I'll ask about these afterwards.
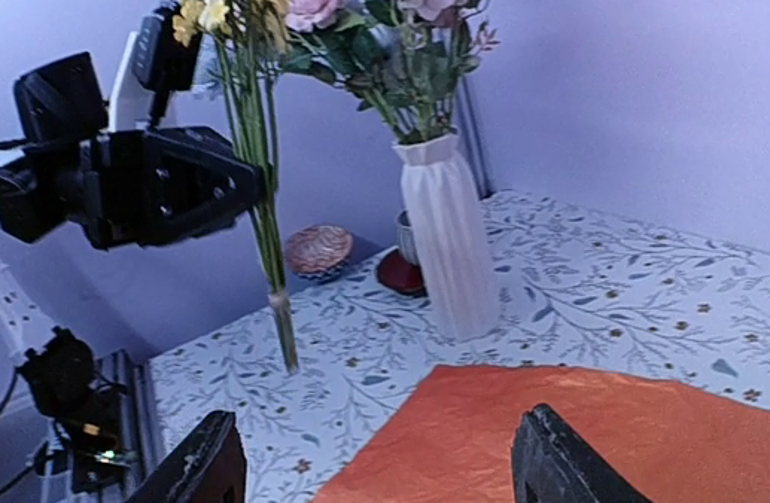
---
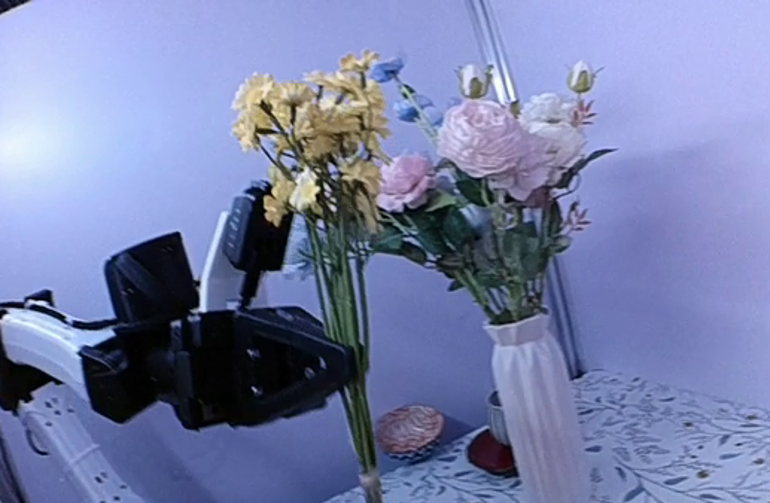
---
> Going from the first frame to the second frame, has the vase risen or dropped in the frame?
dropped
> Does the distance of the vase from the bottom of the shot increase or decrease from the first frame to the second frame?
decrease
